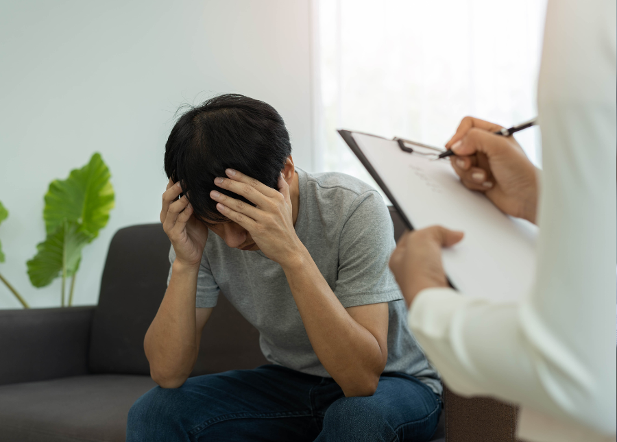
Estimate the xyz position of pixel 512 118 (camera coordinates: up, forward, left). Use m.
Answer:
(0.47, 2.23, -0.92)

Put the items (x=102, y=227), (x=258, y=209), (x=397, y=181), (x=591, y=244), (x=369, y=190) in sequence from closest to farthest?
(x=591, y=244)
(x=397, y=181)
(x=258, y=209)
(x=369, y=190)
(x=102, y=227)

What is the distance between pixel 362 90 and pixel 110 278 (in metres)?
1.52

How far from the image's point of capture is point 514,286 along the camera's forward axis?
394 mm

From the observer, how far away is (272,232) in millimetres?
848

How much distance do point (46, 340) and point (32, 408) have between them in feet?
1.29

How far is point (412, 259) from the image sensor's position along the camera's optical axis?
40 centimetres

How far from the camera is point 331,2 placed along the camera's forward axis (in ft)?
8.61

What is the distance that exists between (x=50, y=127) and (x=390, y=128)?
1.63 metres

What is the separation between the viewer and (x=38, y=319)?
1580mm

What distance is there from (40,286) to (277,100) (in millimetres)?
1461

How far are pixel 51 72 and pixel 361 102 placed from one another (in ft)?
4.94

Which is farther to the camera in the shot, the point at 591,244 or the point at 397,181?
the point at 397,181

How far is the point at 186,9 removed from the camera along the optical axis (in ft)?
8.41

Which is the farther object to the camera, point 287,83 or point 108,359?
point 287,83

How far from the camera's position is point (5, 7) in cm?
228

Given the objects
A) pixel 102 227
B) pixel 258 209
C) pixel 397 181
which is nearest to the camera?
pixel 397 181

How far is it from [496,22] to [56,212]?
2.16 metres

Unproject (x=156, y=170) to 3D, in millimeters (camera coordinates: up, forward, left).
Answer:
(256, 2490, 766)

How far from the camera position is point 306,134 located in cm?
264

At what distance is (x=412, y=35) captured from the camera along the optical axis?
7.83 ft

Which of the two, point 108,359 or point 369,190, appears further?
point 108,359

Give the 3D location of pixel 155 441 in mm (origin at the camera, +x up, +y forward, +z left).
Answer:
(-381, 854, 265)
